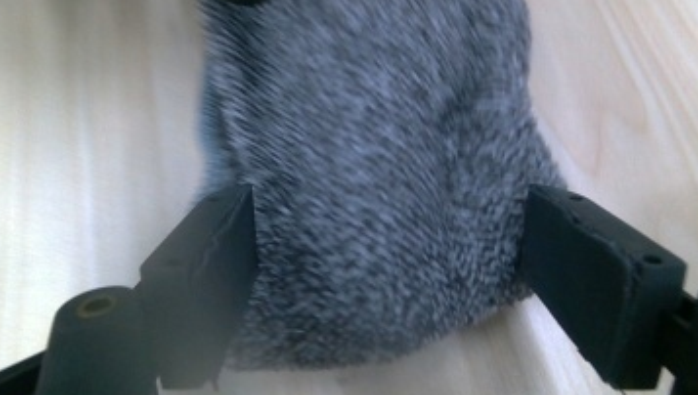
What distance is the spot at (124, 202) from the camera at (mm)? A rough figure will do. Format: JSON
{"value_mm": 134}

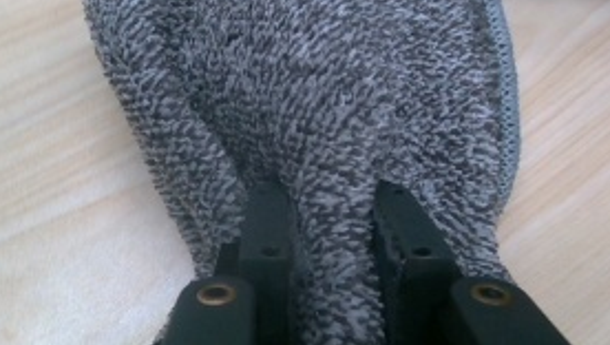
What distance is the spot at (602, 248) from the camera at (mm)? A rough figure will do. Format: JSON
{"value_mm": 140}

